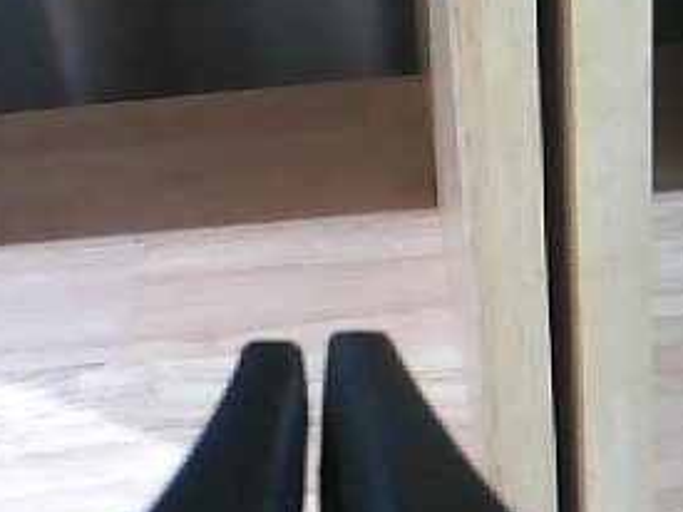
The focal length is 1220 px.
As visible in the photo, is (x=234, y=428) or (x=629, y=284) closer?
(x=234, y=428)

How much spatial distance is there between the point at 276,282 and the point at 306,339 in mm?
38

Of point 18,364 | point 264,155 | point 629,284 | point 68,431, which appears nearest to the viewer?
point 629,284

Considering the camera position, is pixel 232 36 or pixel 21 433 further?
pixel 232 36

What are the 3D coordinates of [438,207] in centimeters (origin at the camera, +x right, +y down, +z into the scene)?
(3.6, -1.8, 46.3)

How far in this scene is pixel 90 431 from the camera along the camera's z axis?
37.8 cm

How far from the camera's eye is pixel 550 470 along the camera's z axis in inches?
12.10

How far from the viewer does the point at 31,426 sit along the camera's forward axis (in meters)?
0.384

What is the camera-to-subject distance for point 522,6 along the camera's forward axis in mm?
244

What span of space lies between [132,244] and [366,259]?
9.3 cm

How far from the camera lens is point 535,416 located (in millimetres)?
298

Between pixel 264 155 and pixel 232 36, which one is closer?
pixel 264 155

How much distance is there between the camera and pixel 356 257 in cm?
44.4

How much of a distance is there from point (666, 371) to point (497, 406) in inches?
4.07

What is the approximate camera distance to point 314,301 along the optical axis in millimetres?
423

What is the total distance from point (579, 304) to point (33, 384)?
0.193 metres

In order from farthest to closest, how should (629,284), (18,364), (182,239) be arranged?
1. (182,239)
2. (18,364)
3. (629,284)

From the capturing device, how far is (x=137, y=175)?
51.6cm

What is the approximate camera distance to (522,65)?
0.250 m

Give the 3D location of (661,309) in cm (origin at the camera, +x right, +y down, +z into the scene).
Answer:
(10.3, 1.7, 40.4)

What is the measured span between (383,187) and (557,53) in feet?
0.752

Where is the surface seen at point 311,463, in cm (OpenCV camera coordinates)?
(-0.4, 2.7, 16.7)

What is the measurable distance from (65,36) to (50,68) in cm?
2.4
